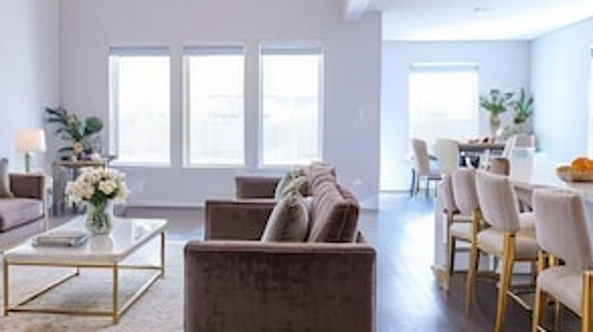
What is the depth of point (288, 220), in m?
2.576
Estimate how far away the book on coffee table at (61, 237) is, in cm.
338.6
